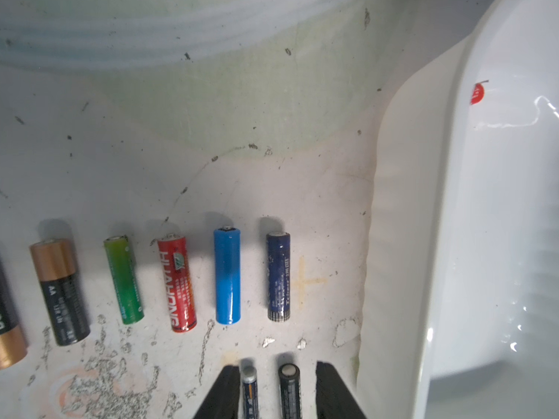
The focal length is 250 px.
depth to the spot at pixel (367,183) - 6.0in
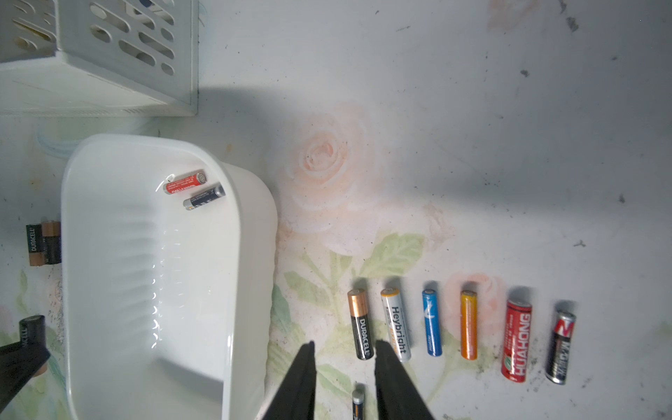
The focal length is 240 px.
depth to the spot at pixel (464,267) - 6.6in
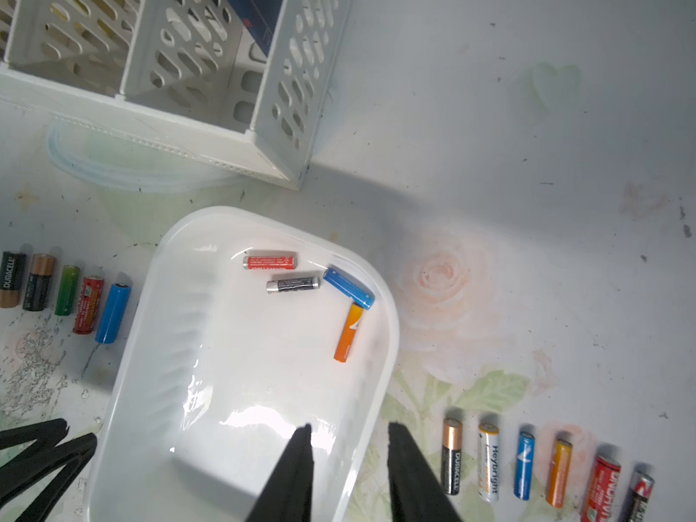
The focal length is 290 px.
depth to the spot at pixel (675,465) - 8.4in
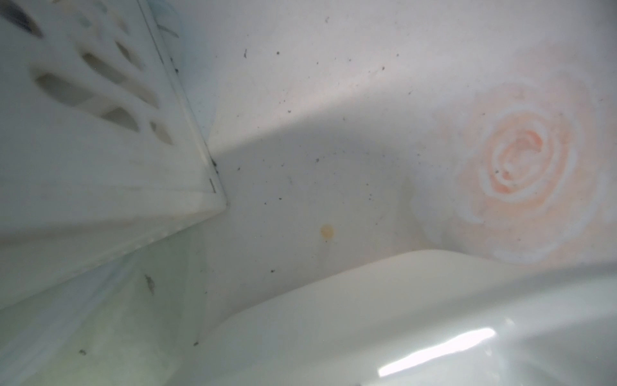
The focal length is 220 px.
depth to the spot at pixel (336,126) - 3.5in
